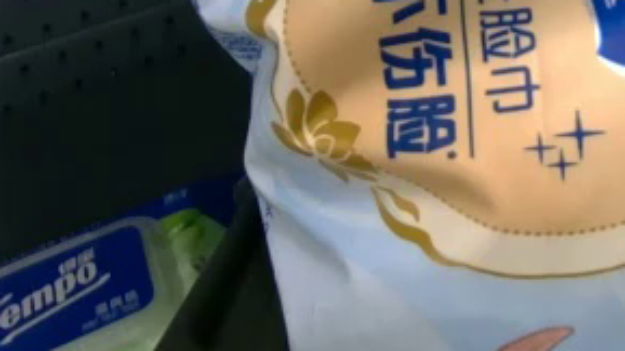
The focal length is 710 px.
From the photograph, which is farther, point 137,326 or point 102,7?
point 102,7

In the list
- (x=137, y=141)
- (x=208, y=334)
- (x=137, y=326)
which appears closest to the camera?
(x=208, y=334)

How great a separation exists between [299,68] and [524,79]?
0.077 feet

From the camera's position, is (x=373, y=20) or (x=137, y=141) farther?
(x=137, y=141)

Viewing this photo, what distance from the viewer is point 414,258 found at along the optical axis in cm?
7.7

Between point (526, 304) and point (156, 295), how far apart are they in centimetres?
27.0

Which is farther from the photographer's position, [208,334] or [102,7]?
[102,7]

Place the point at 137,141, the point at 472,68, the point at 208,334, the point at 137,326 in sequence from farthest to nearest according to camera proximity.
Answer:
the point at 137,141
the point at 137,326
the point at 208,334
the point at 472,68

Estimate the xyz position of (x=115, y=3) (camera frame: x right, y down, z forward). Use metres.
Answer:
(-0.128, -0.114, 0.503)

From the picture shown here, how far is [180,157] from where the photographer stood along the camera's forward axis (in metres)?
0.471

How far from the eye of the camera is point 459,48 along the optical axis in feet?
0.233

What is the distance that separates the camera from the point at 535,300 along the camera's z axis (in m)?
0.075

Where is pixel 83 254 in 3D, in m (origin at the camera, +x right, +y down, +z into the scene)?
(-0.105, 0.037, 0.361)

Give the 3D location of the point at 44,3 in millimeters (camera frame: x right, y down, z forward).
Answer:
(-168, -110, 491)

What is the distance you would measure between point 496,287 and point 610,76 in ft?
0.083

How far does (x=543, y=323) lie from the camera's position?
76mm

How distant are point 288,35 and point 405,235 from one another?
0.080 ft

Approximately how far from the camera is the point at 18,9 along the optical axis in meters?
0.489

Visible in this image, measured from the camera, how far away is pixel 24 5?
48.8 cm

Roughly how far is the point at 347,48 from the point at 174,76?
0.464 meters

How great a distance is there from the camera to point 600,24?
68 millimetres

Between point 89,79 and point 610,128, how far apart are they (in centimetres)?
50.3

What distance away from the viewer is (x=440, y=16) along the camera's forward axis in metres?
0.071
